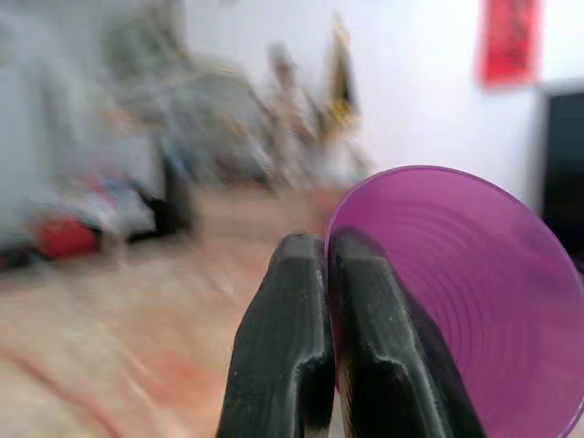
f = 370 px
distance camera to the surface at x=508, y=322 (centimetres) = 11.3
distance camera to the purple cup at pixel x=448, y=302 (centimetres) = 13.1
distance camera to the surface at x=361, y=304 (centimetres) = 6.5
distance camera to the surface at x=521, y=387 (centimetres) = 10.1
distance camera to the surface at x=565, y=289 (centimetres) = 10.3
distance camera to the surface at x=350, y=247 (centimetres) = 8.0
